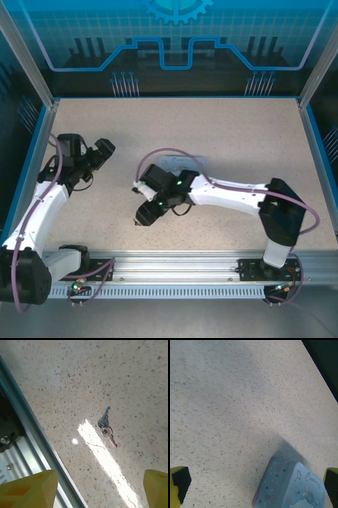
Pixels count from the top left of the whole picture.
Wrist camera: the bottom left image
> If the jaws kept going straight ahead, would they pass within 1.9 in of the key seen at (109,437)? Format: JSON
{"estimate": true}
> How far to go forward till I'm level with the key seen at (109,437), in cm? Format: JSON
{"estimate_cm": 9.1}
